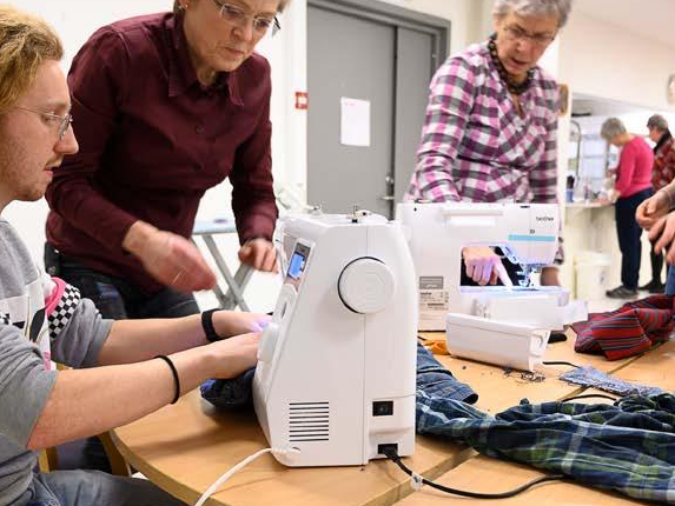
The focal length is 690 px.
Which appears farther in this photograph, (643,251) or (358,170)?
(643,251)

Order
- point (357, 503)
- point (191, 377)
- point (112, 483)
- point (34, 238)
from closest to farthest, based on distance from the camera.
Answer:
point (357, 503) → point (191, 377) → point (112, 483) → point (34, 238)

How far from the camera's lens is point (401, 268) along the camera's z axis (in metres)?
0.93

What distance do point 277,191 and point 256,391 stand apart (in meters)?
2.72

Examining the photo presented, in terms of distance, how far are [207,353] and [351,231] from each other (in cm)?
29

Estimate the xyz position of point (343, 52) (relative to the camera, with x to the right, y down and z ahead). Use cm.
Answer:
(3, -131, 451)

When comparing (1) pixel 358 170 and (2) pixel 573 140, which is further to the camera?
(2) pixel 573 140

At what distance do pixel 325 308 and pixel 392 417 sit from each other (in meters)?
0.17

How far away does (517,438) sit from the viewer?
945 millimetres

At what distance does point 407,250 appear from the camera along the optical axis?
3.10 feet

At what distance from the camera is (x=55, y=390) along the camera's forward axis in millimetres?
817

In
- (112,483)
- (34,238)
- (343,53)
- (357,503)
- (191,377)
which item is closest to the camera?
(357,503)

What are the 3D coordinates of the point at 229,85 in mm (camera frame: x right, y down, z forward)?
(-243, -375, 1529)

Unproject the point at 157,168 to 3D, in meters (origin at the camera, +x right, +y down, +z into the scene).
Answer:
(-0.39, -0.18, 1.48)

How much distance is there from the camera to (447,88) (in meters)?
1.99

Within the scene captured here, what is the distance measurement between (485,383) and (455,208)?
0.50m

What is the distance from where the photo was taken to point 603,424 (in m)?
0.98

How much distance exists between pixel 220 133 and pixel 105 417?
2.80 feet

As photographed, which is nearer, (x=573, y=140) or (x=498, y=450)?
(x=498, y=450)

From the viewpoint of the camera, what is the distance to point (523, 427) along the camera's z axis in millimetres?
955

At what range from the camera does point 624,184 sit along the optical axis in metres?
6.87

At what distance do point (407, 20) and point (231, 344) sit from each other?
4.31 metres

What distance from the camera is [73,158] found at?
4.52 feet
